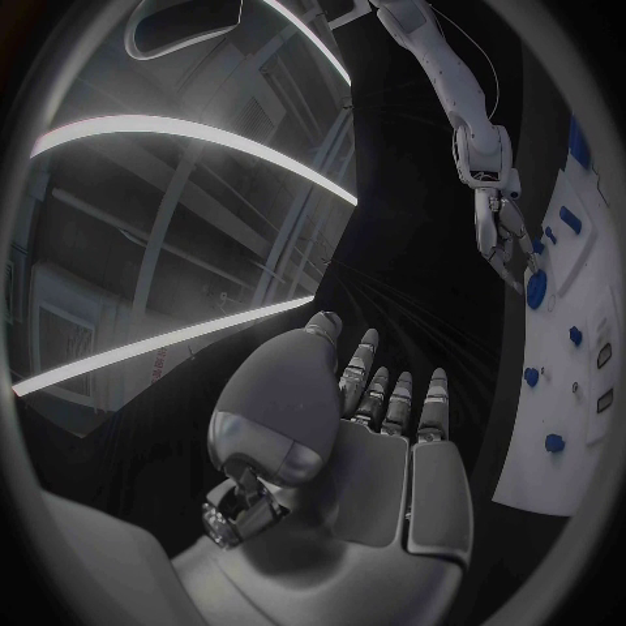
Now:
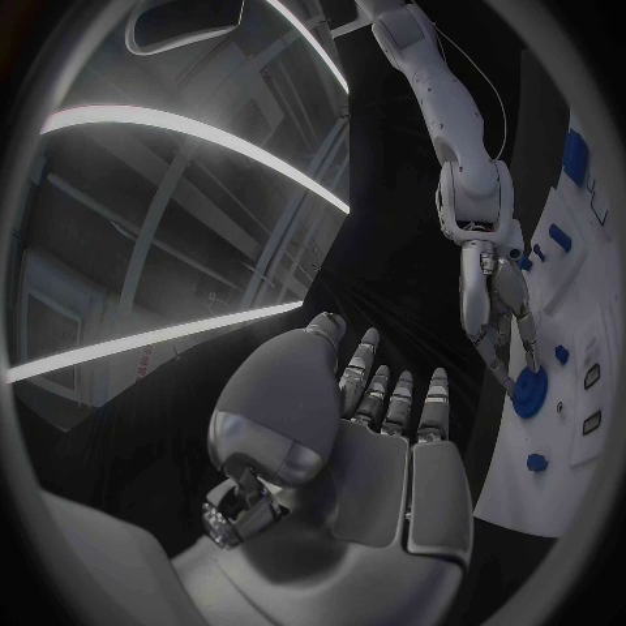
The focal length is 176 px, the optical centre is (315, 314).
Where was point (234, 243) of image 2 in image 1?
[243, 242]
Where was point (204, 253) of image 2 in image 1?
[213, 254]
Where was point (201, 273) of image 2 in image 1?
[211, 274]
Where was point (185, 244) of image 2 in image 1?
[195, 246]
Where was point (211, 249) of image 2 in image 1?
[221, 250]
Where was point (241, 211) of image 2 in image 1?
[249, 210]
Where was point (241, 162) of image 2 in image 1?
[246, 161]
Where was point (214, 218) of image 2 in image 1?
[222, 219]
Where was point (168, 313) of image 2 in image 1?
[181, 315]
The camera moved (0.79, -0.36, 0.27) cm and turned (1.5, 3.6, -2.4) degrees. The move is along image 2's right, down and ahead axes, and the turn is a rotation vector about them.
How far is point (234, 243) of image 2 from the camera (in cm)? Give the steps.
Same point in image 1: (243, 242)
Lens distortion: too large to triangulate
Depth by eye ≈ 215.9 cm
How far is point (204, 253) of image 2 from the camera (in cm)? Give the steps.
Same point in image 1: (213, 254)
Lens distortion: too large to triangulate
Depth by eye ≈ 195.5 cm
